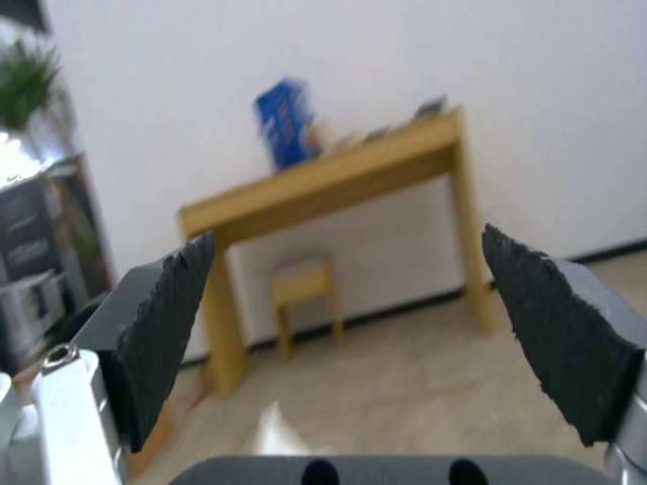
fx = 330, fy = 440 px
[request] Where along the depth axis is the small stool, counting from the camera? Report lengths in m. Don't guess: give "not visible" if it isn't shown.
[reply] 1.82
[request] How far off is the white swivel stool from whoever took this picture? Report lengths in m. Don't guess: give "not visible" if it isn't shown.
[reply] not visible
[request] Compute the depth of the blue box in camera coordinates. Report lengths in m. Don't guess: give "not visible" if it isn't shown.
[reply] 1.50
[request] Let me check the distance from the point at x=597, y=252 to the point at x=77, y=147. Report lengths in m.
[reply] 3.05
